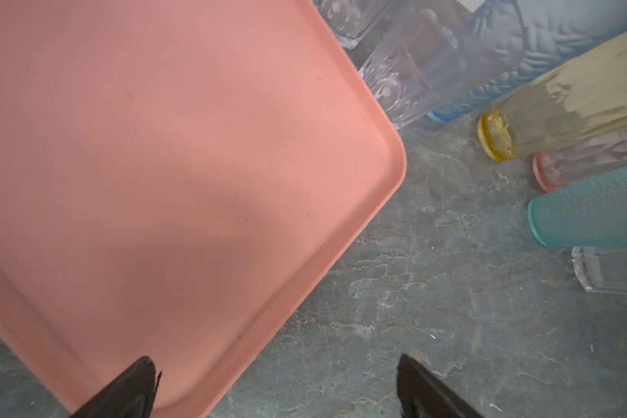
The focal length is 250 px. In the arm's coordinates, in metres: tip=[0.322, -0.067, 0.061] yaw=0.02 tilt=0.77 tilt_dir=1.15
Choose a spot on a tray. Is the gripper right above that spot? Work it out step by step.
Tray: pixel (164, 153)
Going straight down, the gripper lands at: (235, 337)
Gap right in the picture ~ -0.048 m
Gap up in the picture ~ 0.104 m
Picture right, in the arm's axes = (cos(yaw), sin(yaw)) = (cos(0.02), sin(0.02)) = (1.000, 0.020)
Picture up, in the arm's axes = (-sin(yaw), cos(yaw)) = (-0.020, 1.000)
Move = gap right * picture right + gap up * picture up = -0.048 * (1.000, 0.020) + 0.104 * (-0.020, 1.000) = (-0.050, 0.103) m
New position = tip + move = (0.322, -0.067) + (-0.050, 0.103) = (0.272, 0.036) m
Length of the move = sqrt((-0.050)**2 + 0.103**2) = 0.114 m
Lined up (within 0.02 m)? 0.114 >= 0.02, so no
